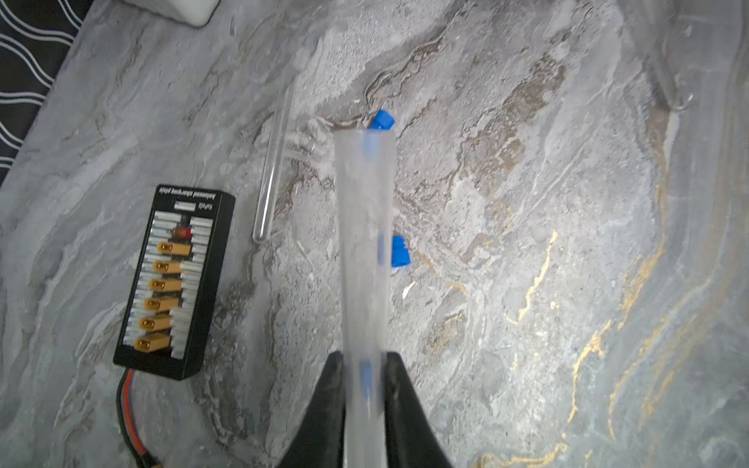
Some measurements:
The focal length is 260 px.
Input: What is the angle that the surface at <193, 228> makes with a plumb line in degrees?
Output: 85 degrees
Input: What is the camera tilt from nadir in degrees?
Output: 12 degrees
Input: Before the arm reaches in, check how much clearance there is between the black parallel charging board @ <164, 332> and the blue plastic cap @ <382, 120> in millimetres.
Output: 132 millimetres
